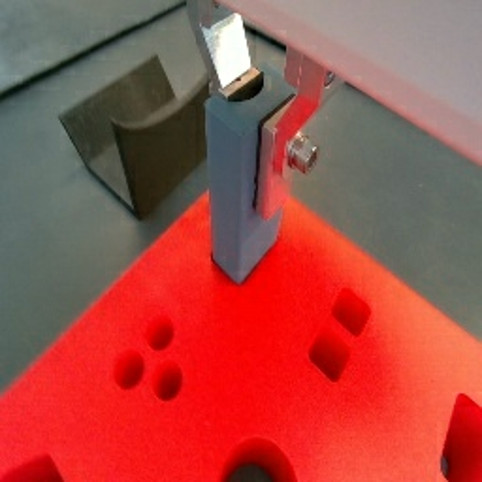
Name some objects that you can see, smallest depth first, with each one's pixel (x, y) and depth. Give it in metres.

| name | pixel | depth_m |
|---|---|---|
| red board with holes | [322, 366] | 0.173 |
| dark gray plastic bracket | [134, 136] | 0.218 |

